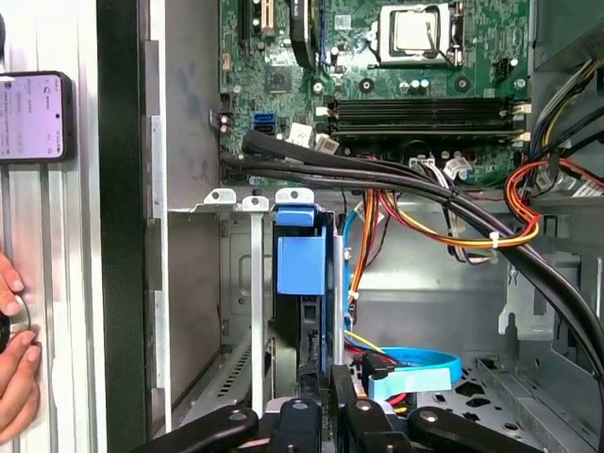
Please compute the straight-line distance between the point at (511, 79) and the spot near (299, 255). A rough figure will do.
24 centimetres

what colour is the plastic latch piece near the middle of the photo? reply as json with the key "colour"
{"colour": "blue"}

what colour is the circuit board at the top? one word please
green

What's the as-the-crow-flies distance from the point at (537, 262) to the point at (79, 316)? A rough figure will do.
37 centimetres

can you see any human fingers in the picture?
yes, at the left edge

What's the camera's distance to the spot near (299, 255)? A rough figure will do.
17 centimetres

